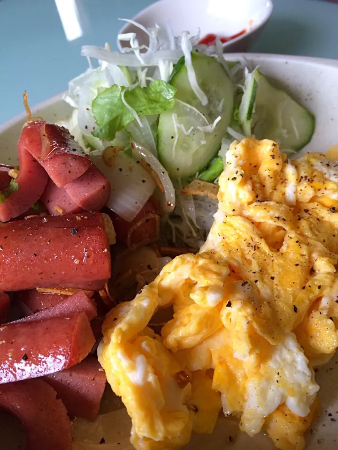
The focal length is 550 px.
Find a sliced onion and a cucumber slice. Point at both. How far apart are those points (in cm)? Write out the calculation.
Sliced onion: at (159, 174), depth: about 25.3 cm
Cucumber slice: at (195, 116), depth: about 26.0 cm
Gap across the image: about 3.3 cm
Depth gap = 26.0 - 25.3 = 0.7 cm
Total distance = sqrt(gap across the image^2 + depth gap^2) = sqrt(3.3^2 + 0.7^2) = 3.4 cm
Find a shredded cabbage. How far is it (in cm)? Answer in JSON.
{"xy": [191, 69], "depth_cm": 25.9}
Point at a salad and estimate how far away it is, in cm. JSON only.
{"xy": [175, 123], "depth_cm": 25.6}
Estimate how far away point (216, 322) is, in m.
0.210
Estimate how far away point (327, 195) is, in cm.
22.7
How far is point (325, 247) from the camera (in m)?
0.218
